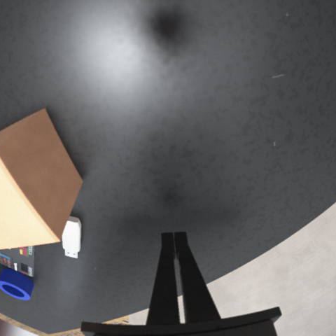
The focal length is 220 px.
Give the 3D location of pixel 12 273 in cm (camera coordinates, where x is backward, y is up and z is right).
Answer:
(-19.8, -12.6, -18.5)

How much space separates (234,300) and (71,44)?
1.734ft

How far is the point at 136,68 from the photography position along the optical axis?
105 mm

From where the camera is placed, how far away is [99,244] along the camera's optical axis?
0.175 metres

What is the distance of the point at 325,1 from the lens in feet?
0.272

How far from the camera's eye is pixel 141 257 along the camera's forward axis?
187 millimetres

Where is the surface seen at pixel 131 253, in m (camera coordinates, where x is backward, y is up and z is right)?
(-0.183, -0.075, -0.032)

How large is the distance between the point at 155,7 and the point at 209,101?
5.8 cm

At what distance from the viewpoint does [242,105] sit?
119 mm

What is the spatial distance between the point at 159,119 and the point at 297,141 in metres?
0.095

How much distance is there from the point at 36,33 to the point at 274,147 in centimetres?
15.9

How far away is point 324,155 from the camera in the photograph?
142mm

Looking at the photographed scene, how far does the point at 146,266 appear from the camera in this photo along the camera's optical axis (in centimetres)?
19.6

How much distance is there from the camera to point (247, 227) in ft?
0.576

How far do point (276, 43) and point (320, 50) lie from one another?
33mm

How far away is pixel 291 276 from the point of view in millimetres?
371

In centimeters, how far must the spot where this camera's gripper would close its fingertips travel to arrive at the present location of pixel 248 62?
11.8

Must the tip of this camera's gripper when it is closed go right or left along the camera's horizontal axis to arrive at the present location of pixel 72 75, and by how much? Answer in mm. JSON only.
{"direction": "left", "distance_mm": 54}

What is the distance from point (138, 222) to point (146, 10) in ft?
0.456

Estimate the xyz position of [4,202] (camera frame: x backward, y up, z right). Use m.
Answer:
(-0.079, -0.015, -0.073)
